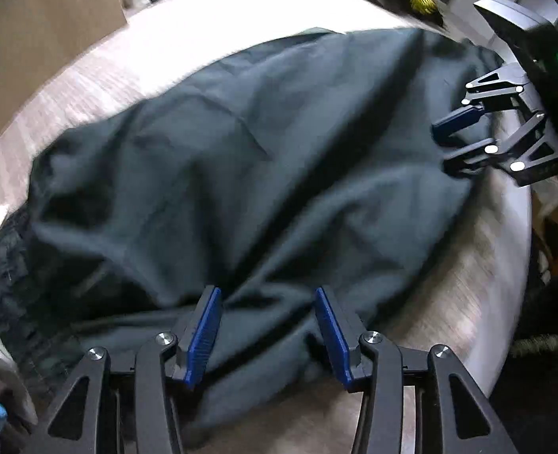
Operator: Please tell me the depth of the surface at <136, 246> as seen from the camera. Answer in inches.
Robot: 4.9 in from the camera.
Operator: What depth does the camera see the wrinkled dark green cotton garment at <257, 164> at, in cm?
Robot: 13.8 cm.
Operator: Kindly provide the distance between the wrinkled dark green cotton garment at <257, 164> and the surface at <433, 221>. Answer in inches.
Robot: Just about 4.7 in.
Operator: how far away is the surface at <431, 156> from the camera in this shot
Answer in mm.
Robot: Close to 154 mm.
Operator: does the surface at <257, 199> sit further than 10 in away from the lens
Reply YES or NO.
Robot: NO
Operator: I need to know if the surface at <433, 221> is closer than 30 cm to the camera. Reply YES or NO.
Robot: YES
